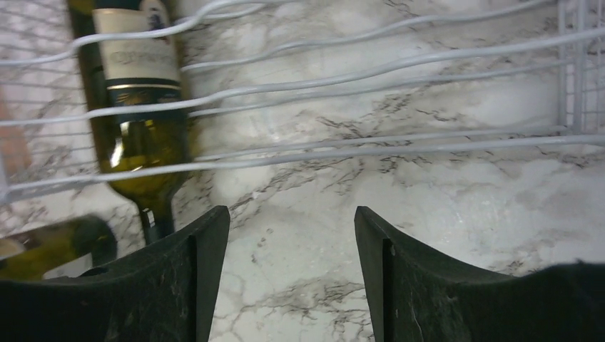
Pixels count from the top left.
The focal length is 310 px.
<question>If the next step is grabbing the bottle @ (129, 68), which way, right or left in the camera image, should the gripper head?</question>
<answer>Left</answer>
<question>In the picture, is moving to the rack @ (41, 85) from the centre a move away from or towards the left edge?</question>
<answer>Towards</answer>
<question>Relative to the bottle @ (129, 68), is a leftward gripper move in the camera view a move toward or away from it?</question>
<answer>Toward</answer>
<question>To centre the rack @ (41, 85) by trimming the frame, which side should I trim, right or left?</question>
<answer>Right</answer>
